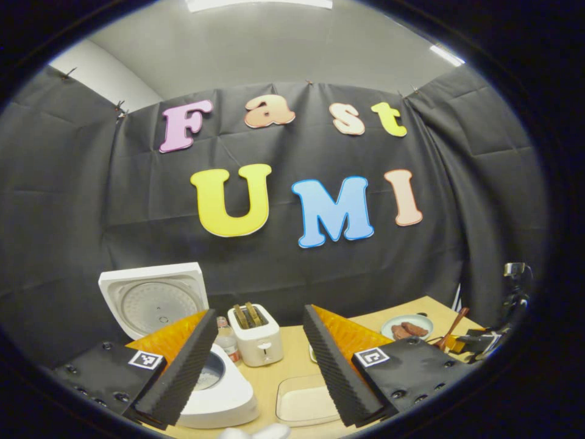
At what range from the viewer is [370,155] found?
0.94m

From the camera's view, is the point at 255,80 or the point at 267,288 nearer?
the point at 267,288

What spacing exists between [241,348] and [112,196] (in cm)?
103.2

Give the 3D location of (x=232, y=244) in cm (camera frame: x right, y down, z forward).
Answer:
(-26.0, 12.3, 81.1)

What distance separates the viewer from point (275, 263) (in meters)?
0.84

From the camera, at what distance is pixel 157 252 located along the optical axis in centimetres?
73.8

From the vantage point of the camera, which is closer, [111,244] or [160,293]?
[160,293]

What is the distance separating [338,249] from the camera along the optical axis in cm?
87.8

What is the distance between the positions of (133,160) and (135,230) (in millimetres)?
456

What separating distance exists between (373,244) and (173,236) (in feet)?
3.11

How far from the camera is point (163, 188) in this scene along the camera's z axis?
0.78m

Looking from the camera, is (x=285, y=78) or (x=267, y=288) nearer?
(x=267, y=288)

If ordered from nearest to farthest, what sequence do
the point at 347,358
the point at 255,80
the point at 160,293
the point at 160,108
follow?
the point at 347,358
the point at 160,293
the point at 160,108
the point at 255,80

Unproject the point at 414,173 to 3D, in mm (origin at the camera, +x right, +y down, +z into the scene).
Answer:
(738, -301, 961)

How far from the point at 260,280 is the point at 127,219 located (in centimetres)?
75.3

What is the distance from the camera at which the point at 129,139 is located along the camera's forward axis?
749mm

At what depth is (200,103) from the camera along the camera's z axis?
84.9 centimetres

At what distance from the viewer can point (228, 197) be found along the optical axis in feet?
2.75

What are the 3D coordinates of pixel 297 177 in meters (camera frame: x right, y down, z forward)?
(0.028, -0.222, 0.884)

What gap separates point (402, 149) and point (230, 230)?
1097 millimetres

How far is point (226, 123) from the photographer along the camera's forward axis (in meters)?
0.87

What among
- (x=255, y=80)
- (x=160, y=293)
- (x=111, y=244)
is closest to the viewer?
(x=160, y=293)

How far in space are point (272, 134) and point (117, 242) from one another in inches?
40.14
